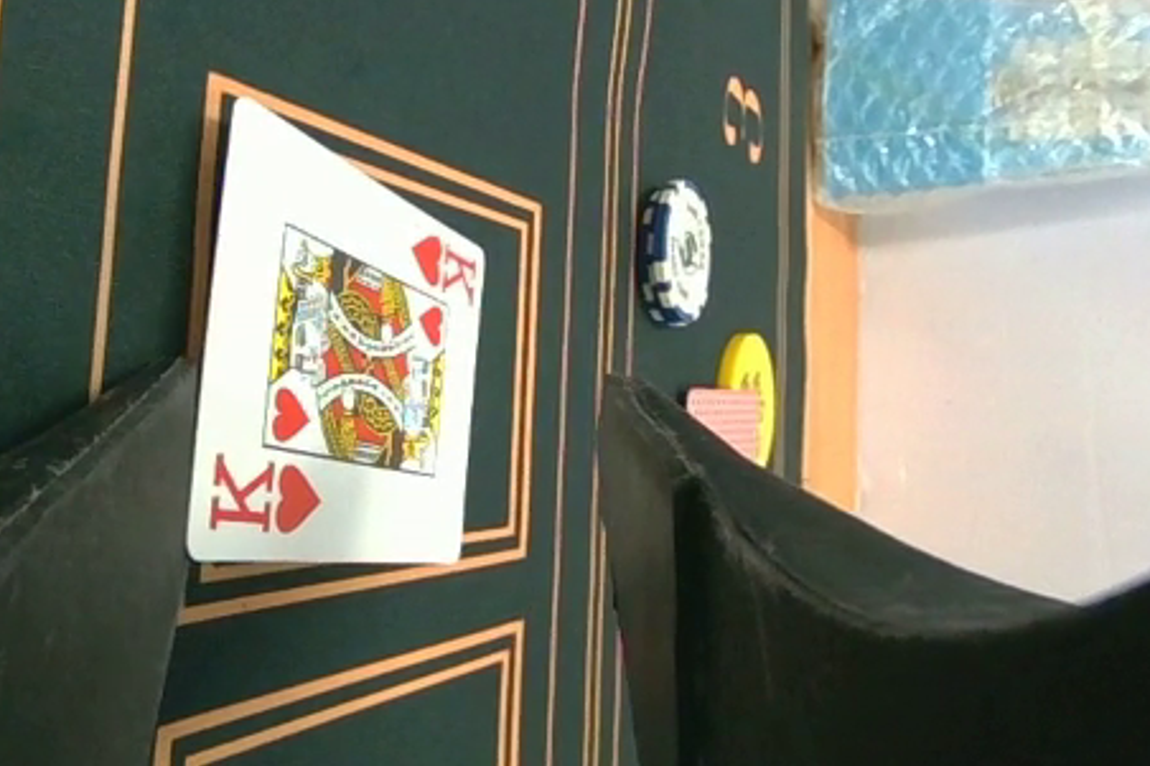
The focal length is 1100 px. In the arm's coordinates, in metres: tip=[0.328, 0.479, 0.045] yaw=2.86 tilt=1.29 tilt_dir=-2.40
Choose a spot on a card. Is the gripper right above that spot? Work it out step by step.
Card: pixel (342, 332)
Where the gripper would land: (243, 390)
Offset right in the picture ~ 0.024 m
Offset up in the picture ~ 0.009 m
Picture right, in the arm's axes = (cos(yaw), sin(yaw)) = (cos(2.86), sin(2.86)) = (-0.961, 0.278)
Picture up, in the arm's axes = (-sin(yaw), cos(yaw)) = (-0.278, -0.961)
Move = offset right * picture right + offset up * picture up = 0.024 * (-0.961, 0.278) + 0.009 * (-0.278, -0.961) = (-0.026, -0.002) m
New position = tip + move = (0.328, 0.479) + (-0.026, -0.002) = (0.302, 0.477) m
Length of the move = sqrt((-0.026)**2 + (-0.002)**2) = 0.026 m
Lined up (within 0.02 m)? 0.026 >= 0.02, so no
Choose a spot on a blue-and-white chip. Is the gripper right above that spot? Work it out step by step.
Blue-and-white chip: pixel (670, 222)
Where the gripper would land: (243, 390)
Offset right in the picture ~ 0.156 m
Offset up in the picture ~ 0.040 m
Picture right, in the arm's axes = (cos(yaw), sin(yaw)) = (cos(2.86), sin(2.86)) = (-0.961, 0.278)
Picture up, in the arm's axes = (-sin(yaw), cos(yaw)) = (-0.278, -0.961)
Move = offset right * picture right + offset up * picture up = 0.156 * (-0.961, 0.278) + 0.040 * (-0.278, -0.961) = (-0.161, 0.005) m
New position = tip + move = (0.328, 0.479) + (-0.161, 0.005) = (0.167, 0.484) m
Length of the move = sqrt((-0.161)**2 + 0.005**2) = 0.161 m
Lined up (within 0.02 m)? 0.161 >= 0.02, so no
